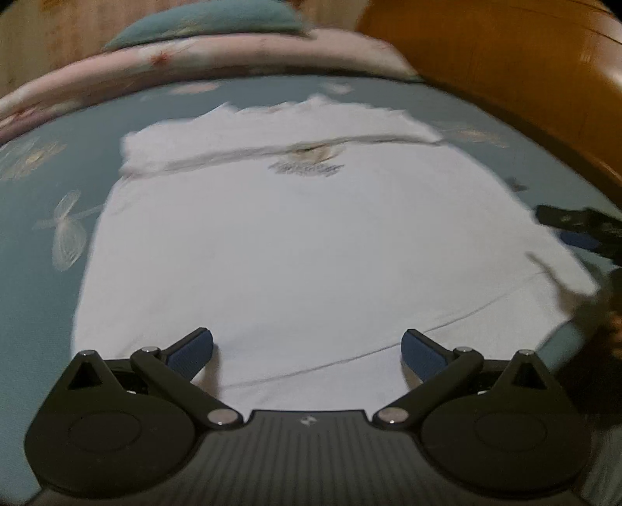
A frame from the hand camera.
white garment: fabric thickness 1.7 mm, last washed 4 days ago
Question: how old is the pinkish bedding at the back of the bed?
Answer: Can't tell its age from a photo.

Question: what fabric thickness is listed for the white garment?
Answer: The listed fabric thickness is 1.7 mm.

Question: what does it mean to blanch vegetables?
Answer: boil briefly, then chill in ice water

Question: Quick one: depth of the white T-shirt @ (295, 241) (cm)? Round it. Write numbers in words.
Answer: Twenty-one centimetres

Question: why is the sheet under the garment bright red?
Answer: it isn't, it's blue-green

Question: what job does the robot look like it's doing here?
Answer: folding a white garment

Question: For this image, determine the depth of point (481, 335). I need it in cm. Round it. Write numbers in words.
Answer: Sixteen centimetres

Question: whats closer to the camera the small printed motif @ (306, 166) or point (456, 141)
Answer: The small printed motif @ (306, 166)

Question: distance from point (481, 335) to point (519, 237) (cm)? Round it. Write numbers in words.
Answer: Fifteen centimetres

